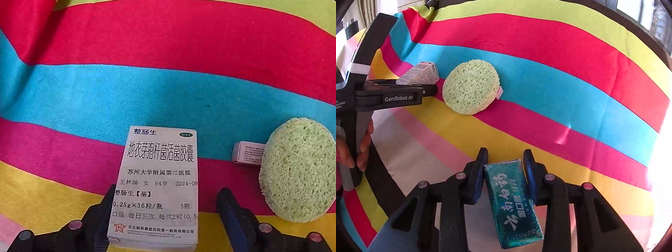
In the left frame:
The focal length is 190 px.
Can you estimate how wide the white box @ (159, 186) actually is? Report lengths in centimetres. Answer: It measures about 4.2 cm.
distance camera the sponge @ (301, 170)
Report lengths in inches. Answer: About 4.1 in.
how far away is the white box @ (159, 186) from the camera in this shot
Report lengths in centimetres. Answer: The white box @ (159, 186) sits about 9.1 cm away.
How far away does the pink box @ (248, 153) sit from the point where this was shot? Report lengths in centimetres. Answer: 12.2 cm or so.
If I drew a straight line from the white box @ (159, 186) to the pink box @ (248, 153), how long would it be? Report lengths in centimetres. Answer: My estimate is 6.9 cm.
